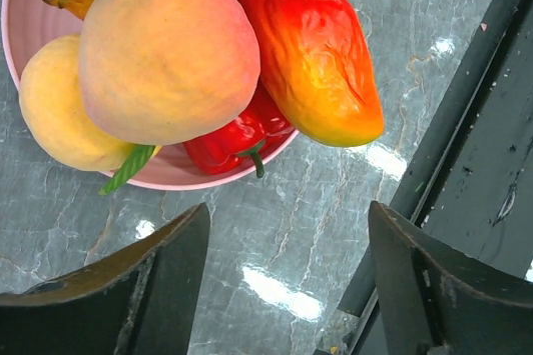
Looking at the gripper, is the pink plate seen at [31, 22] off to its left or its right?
Left
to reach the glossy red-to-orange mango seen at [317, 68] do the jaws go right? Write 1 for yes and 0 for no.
1
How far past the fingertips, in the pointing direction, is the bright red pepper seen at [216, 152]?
6.2 cm
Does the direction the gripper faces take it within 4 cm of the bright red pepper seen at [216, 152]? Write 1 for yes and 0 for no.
0
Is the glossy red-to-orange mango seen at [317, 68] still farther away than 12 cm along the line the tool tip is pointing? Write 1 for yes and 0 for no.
0
